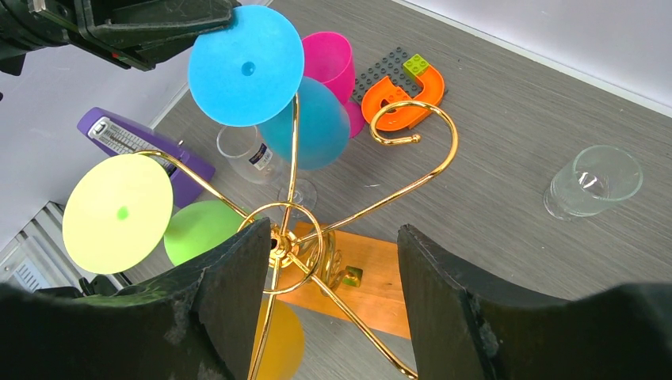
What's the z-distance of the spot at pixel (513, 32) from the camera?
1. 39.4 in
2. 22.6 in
2
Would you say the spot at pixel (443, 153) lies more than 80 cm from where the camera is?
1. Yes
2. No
2
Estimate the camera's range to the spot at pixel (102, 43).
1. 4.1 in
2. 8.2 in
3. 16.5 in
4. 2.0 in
2
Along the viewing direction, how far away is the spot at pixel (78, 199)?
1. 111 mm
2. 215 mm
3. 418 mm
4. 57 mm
2
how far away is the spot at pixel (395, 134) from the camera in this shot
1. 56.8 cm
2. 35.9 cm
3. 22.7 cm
1
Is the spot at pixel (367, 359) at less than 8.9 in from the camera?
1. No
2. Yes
1
